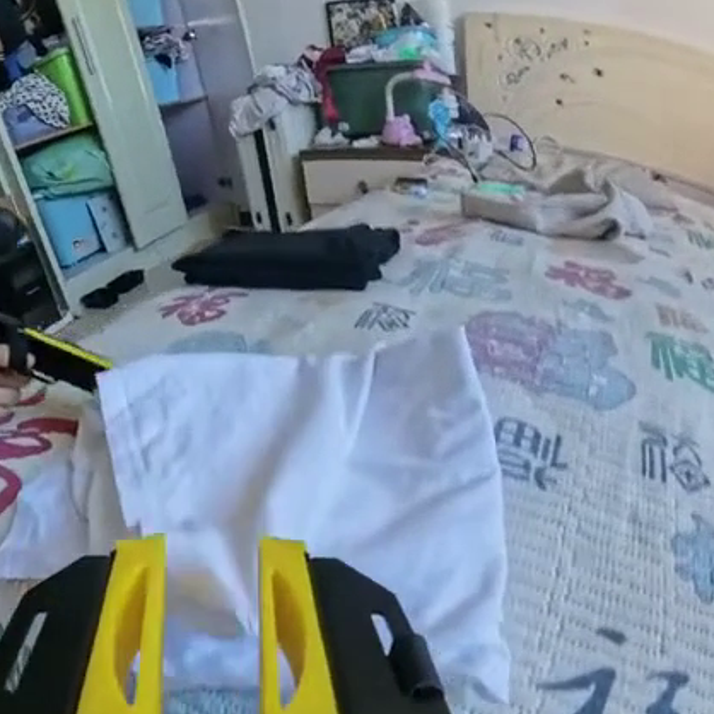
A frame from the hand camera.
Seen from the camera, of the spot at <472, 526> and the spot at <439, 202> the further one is the spot at <439, 202>.
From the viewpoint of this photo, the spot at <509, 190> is 1216mm away.
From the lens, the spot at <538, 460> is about 320mm away.
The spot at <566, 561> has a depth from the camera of 251mm.
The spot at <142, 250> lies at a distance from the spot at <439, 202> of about 1590mm.
